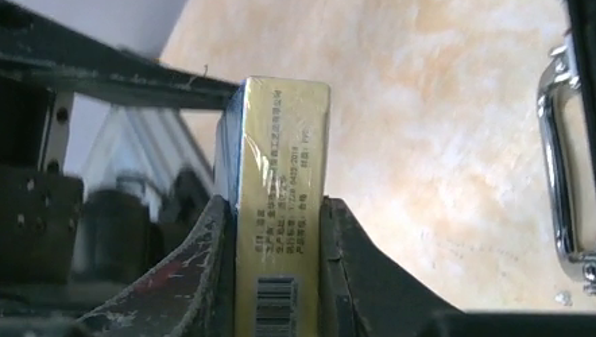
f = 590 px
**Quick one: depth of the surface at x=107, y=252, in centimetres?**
44.6 cm

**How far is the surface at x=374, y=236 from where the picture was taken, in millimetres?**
415 mm

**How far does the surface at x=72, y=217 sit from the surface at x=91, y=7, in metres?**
0.523 m

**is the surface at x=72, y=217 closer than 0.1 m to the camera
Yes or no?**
no

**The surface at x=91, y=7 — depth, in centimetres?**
66.9 cm

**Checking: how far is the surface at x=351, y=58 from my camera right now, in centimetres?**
45.1 cm

